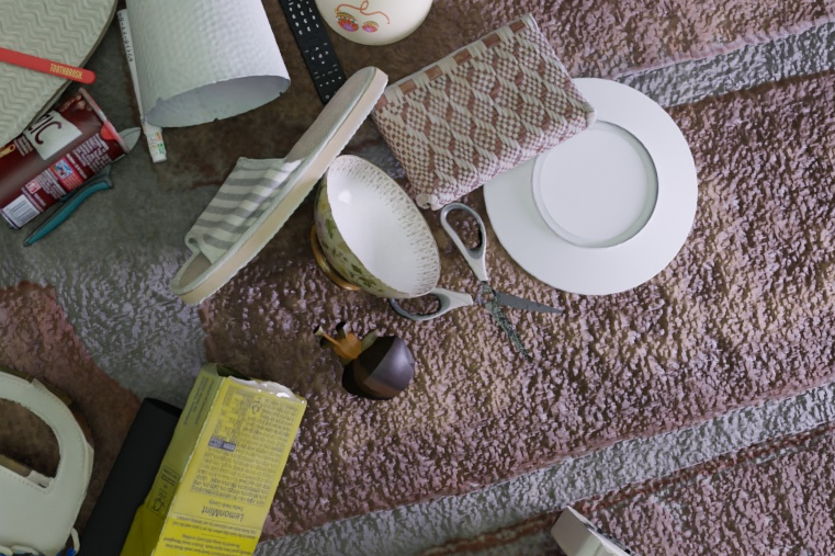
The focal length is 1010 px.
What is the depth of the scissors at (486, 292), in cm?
94.0
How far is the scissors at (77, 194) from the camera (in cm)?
92.5
